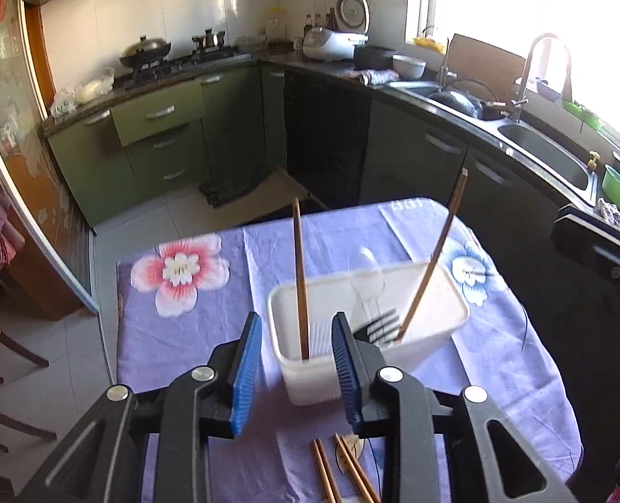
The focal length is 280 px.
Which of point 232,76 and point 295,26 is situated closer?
point 232,76

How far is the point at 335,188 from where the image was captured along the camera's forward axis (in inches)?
54.17

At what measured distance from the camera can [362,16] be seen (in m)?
1.089

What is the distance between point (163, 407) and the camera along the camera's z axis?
0.063 metres

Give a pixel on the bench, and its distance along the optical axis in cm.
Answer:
(187, 342), 32.8 cm

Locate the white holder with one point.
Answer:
[365,316]

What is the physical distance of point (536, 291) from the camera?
629 mm

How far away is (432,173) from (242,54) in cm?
142.0

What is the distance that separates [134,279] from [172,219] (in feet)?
4.337

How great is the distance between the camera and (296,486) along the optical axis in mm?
218

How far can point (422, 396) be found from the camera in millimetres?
68

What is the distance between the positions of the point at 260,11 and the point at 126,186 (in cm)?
162.1

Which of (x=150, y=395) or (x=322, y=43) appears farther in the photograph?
(x=322, y=43)

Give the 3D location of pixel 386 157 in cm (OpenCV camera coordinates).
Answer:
(28.4, -34.5, 98.4)

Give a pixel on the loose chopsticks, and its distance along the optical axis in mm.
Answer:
(334, 494), 211 mm

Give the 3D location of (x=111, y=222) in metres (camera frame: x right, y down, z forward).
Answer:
(-1.253, -0.185, 1.479)

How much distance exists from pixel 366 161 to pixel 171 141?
1.084m

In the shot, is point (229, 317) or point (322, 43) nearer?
point (229, 317)

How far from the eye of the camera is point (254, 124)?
163.8 centimetres

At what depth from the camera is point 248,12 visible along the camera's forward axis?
4.975ft
